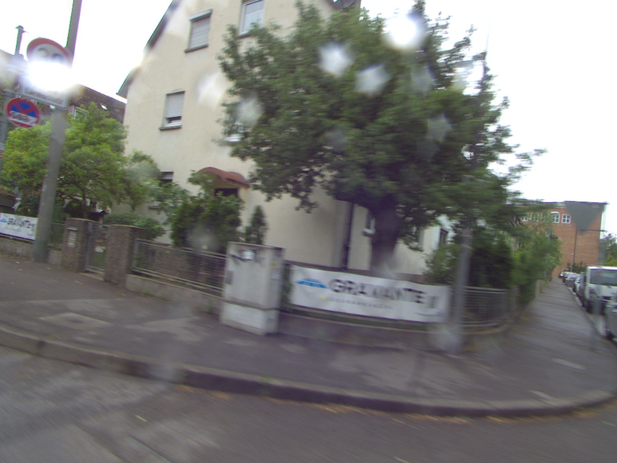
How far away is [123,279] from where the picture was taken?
7.64 metres

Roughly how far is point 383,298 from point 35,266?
789 centimetres

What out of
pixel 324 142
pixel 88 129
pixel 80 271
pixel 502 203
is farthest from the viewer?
pixel 88 129

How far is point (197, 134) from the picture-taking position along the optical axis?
12.7 meters

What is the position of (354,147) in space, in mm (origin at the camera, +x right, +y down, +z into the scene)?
(648, -1124, 5302)

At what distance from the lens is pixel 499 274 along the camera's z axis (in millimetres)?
7791

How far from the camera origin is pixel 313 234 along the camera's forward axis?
9.78 m

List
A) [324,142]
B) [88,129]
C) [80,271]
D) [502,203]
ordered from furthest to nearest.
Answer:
[88,129]
[80,271]
[502,203]
[324,142]

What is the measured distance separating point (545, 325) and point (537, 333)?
6.56ft

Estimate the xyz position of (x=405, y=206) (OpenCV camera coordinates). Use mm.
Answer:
(1592, -386, 6221)

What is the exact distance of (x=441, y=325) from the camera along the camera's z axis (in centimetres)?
611

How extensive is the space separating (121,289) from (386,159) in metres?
5.54

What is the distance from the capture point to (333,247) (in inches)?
372

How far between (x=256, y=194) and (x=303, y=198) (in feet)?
7.71

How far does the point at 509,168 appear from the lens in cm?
668

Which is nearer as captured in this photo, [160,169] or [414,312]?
[414,312]

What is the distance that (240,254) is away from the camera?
18.5ft

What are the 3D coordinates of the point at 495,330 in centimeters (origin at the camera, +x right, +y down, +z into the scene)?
(338, 171, 671)

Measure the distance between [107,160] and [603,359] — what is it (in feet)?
39.8

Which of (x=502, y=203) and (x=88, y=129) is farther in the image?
(x=88, y=129)

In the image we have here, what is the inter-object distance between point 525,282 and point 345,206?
565 centimetres

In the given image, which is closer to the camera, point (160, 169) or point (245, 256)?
point (245, 256)

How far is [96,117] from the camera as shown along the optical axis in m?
11.3
